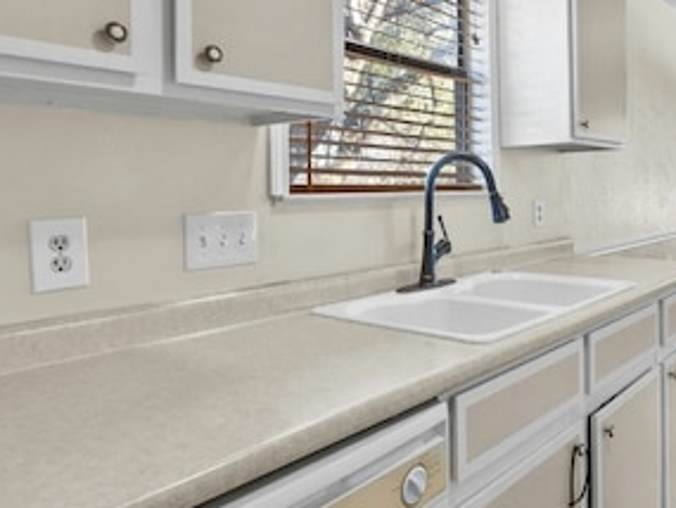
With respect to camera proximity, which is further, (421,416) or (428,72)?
(428,72)

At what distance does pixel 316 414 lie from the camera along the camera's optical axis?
2.90 feet

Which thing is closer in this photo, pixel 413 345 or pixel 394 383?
pixel 394 383

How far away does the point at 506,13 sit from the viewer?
7.13ft

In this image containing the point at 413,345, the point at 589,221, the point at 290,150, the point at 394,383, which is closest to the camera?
the point at 394,383

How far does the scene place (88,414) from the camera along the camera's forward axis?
96 cm

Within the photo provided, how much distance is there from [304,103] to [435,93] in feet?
2.80

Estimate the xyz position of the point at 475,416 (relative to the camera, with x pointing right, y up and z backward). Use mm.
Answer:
(248, -281, -1105)

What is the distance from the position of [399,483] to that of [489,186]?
1.07 meters

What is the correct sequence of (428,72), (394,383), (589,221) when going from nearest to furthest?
(394,383), (428,72), (589,221)

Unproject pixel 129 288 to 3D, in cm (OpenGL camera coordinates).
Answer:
(-38, -6, -135)

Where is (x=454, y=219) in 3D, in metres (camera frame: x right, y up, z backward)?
(0.39, 0.11, -2.03)

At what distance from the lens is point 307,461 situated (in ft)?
2.87

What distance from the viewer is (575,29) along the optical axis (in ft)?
6.63

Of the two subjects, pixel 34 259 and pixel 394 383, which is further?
pixel 34 259

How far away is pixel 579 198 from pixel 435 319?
1.40m

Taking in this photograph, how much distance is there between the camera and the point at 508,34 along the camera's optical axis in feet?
7.15

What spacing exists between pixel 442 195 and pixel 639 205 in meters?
1.96

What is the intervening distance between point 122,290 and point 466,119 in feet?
4.16

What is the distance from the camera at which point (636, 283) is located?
173cm

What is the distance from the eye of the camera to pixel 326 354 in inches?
46.6

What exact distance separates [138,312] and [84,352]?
11 cm

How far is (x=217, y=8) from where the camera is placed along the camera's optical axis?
112cm
